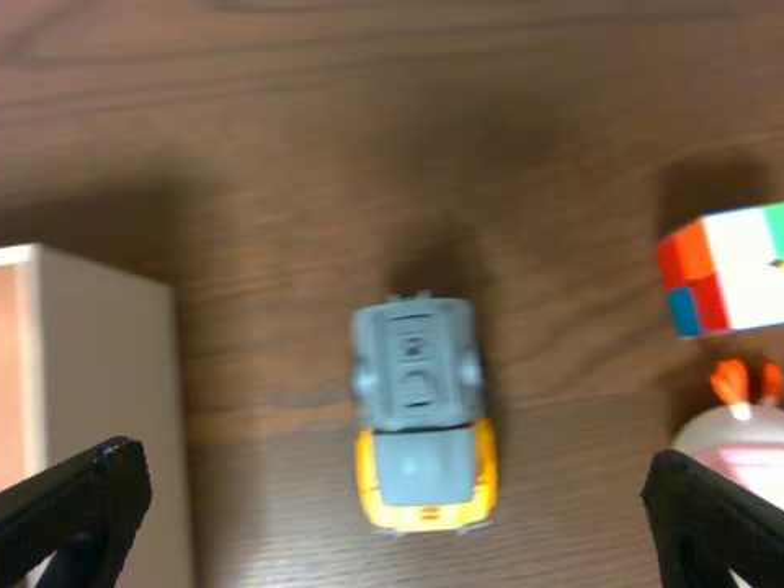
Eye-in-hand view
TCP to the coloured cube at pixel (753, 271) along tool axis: 13.0 cm
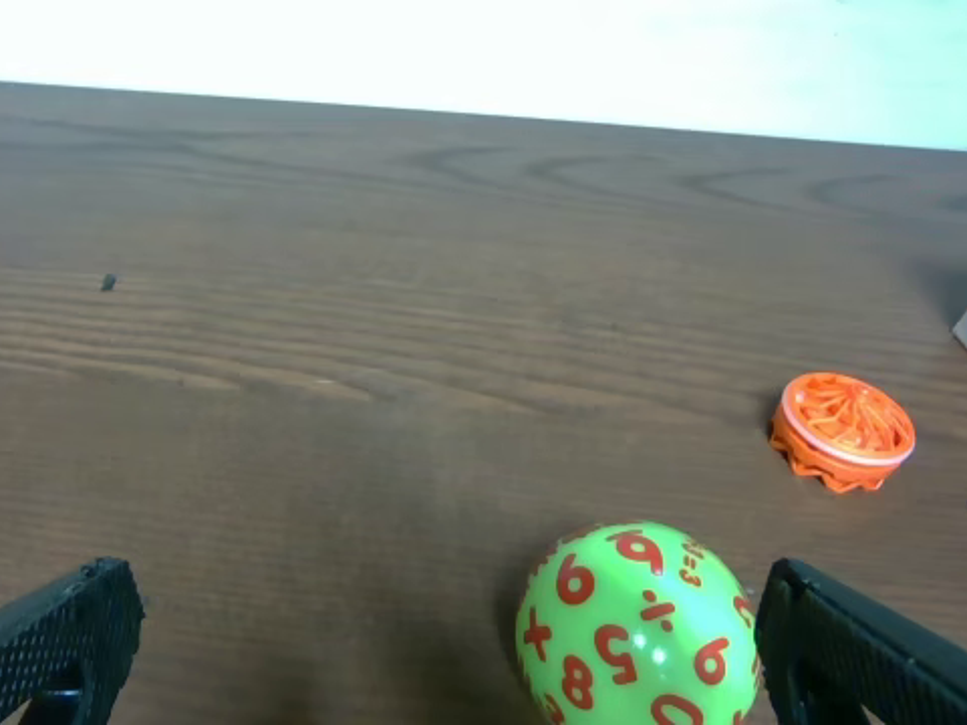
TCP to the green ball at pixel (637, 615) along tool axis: 4.4 cm
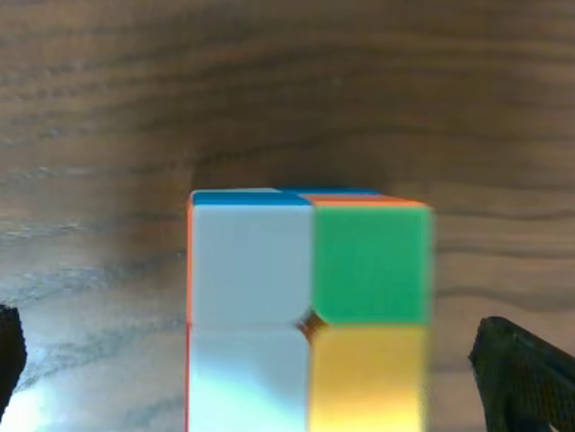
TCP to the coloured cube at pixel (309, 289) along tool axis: 0.6 cm
